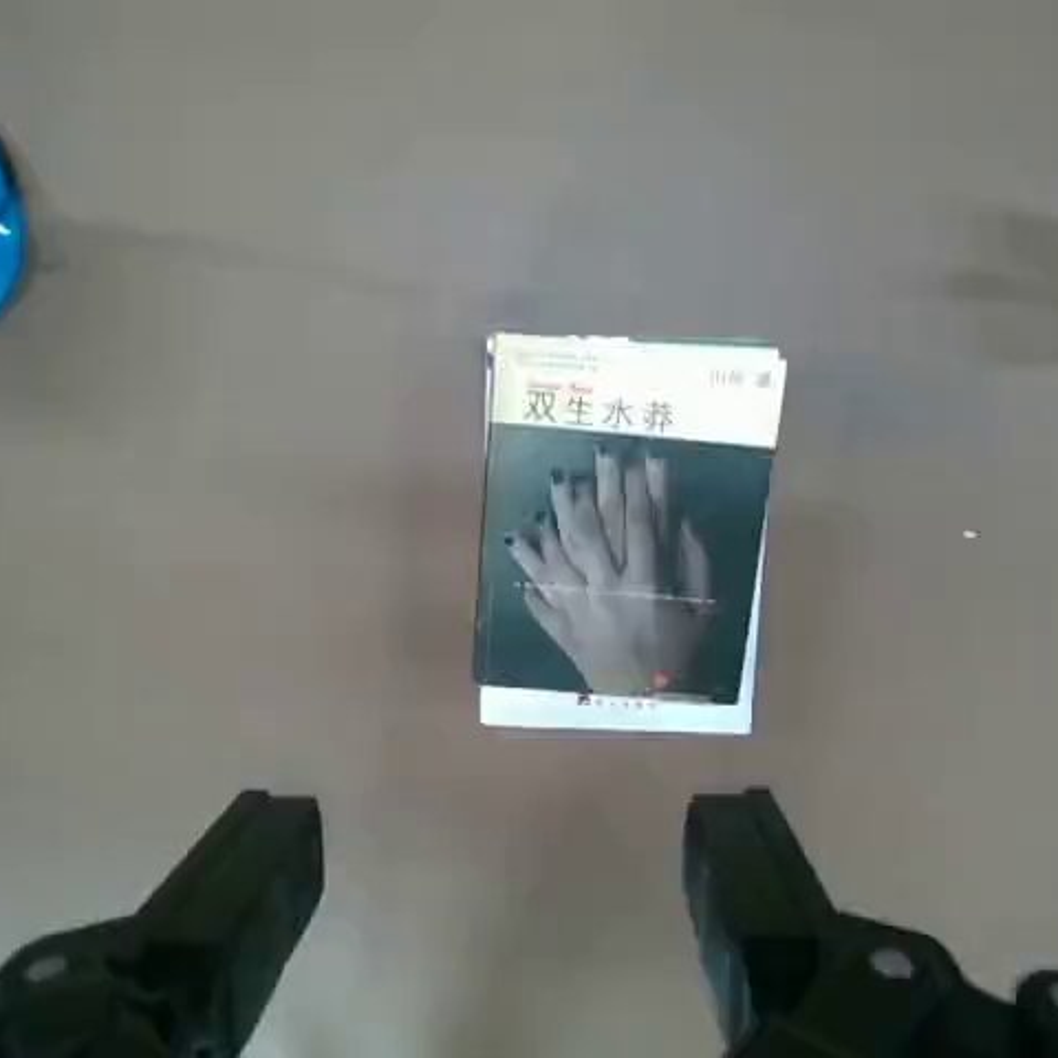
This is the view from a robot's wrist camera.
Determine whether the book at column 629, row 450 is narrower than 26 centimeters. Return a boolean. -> true
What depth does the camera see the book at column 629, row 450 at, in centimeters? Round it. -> Looks like 49 centimeters.
